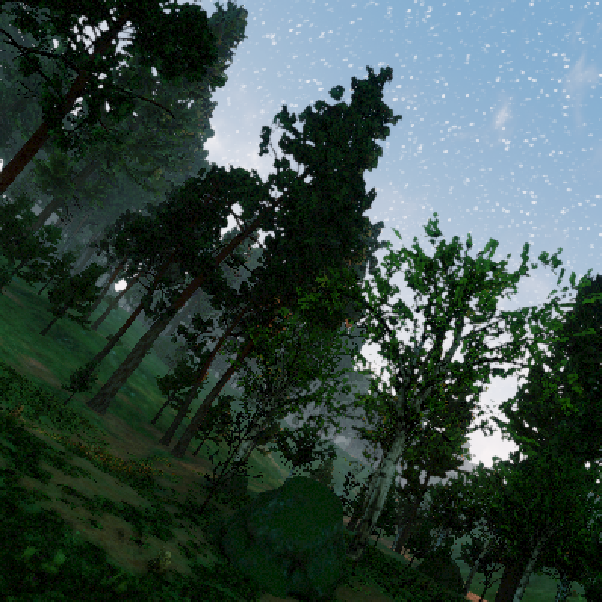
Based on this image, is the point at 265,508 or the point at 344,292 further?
the point at 344,292

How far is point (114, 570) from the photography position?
13.4m

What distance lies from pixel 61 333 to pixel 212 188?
913 inches

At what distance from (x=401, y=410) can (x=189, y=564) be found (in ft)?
53.2

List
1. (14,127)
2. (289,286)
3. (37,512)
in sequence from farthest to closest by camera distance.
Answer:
(14,127)
(289,286)
(37,512)

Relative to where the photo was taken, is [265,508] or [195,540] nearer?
[195,540]

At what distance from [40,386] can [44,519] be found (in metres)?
24.6

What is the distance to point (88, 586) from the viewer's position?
1160cm

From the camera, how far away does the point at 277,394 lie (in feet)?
120

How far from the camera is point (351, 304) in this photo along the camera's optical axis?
241 ft

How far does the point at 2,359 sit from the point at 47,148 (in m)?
53.8

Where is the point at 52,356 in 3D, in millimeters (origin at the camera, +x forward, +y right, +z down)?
(47388, -22127, 5269)

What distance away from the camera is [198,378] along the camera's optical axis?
1798 inches

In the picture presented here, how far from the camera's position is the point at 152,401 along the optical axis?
56.3 meters

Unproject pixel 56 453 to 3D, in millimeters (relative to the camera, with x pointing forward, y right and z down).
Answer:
(22350, -10401, 6721)

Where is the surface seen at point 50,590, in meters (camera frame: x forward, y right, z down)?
(10.77, -5.23, 6.22)

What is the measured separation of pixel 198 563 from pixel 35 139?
25.7 metres

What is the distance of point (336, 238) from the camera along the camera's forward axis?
4607 centimetres

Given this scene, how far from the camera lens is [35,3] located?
30748mm

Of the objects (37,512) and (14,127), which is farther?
(14,127)

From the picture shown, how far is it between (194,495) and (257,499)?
267 inches

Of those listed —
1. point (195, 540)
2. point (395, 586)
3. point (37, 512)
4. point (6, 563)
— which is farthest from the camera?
point (395, 586)

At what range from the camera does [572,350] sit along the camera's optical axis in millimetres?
52706
